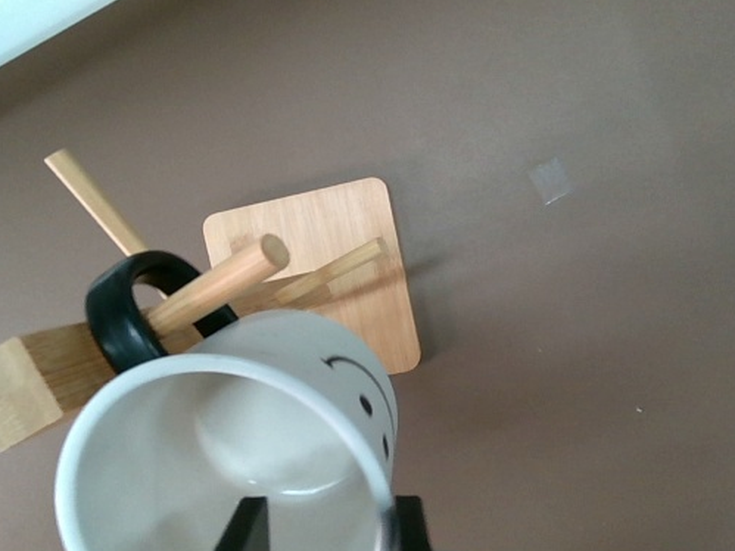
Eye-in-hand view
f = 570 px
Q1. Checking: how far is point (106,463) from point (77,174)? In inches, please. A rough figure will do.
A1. 5in

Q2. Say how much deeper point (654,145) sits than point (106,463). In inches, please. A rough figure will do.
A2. 11in

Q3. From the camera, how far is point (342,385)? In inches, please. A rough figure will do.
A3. 6in

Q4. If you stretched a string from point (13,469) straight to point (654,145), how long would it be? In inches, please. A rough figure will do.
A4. 25in

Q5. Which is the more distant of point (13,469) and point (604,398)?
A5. point (13,469)

